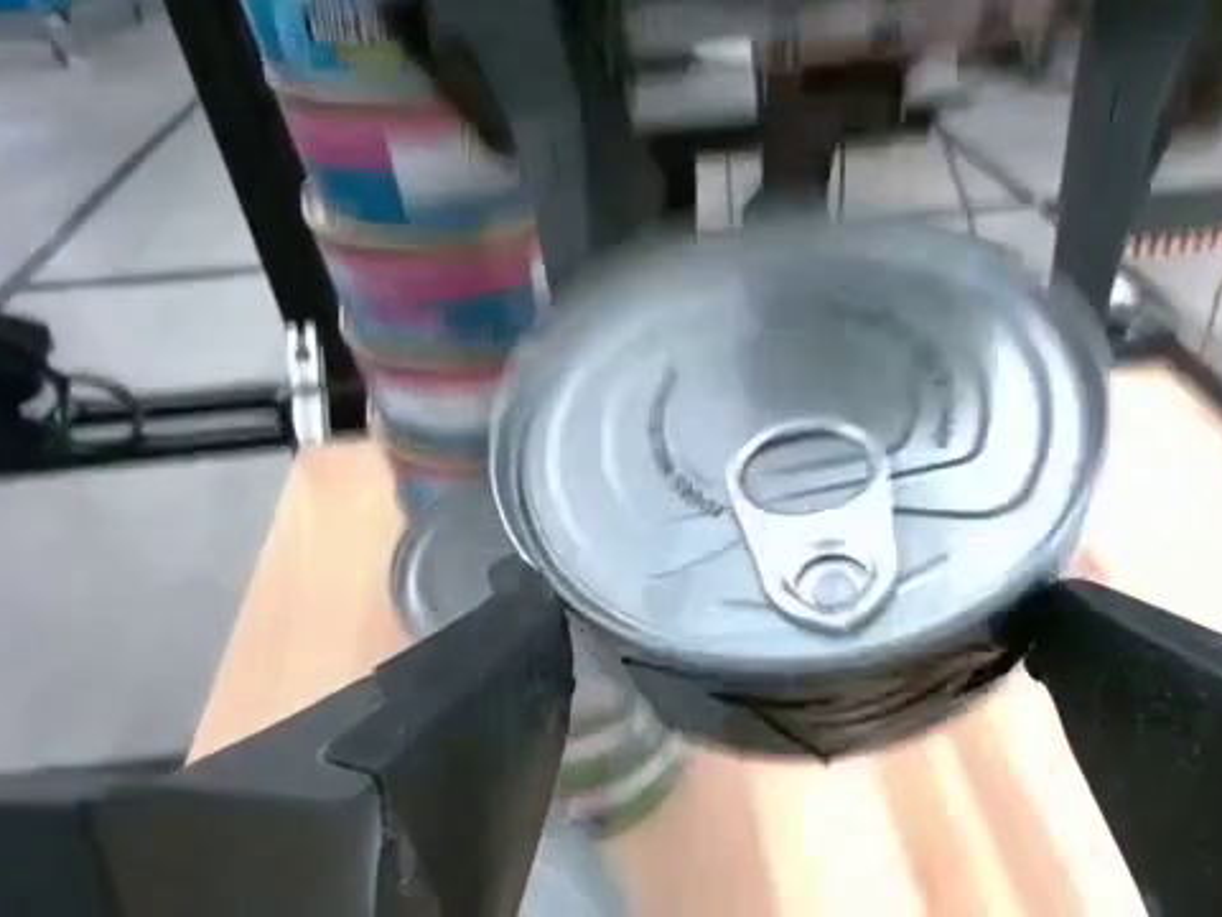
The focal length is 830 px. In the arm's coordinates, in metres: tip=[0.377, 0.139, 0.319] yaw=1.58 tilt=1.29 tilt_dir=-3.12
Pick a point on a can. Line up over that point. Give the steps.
Can: pixel (800, 429)
Spot straight below the gripper: (815, 603)
Gap right in the picture ≈ -0.002 m
Gap up in the picture ≈ 0.011 m
Picture right, in the arm's axes = (cos(yaw), sin(yaw)) = (cos(1.58), sin(1.58)) = (-0.009, 1.000)
Picture up, in the arm's axes = (-sin(yaw), cos(yaw)) = (-1.000, -0.009)
Move = gap right * picture right + gap up * picture up = -0.002 * (-0.009, 1.000) + 0.011 * (-1.000, -0.009) = (-0.011, -0.002) m
New position = tip + move = (0.377, 0.139) + (-0.011, -0.002) = (0.366, 0.137) m
Length of the move = sqrt((-0.011)^2 + (-0.002)^2) = 0.011 m
Lined up to begin with (within 0.02 m)? 0.011 < 0.02, so yes
